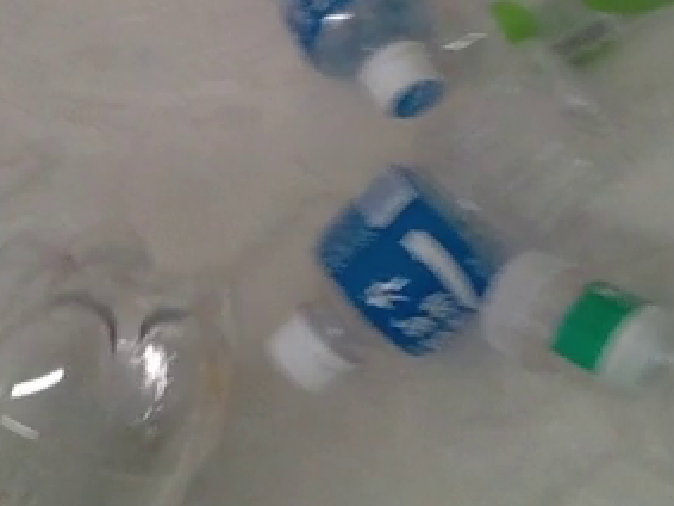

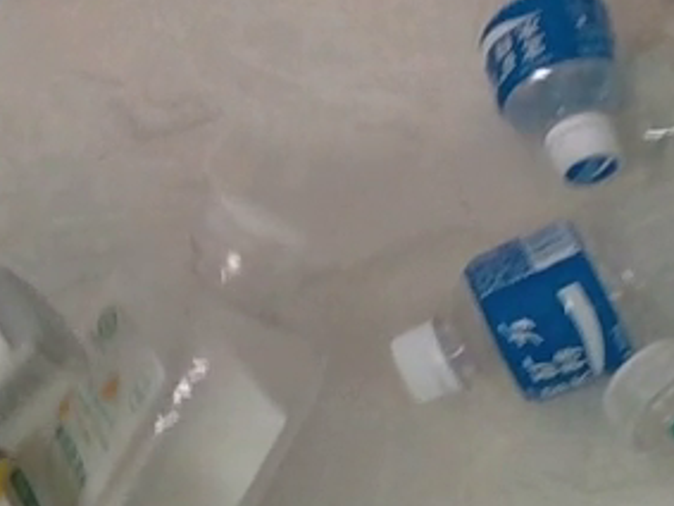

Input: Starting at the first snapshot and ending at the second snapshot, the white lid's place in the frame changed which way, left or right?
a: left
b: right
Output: b
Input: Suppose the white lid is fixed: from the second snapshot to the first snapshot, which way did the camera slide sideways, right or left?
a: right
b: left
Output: a
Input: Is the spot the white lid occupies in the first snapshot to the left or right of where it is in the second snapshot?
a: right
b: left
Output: b
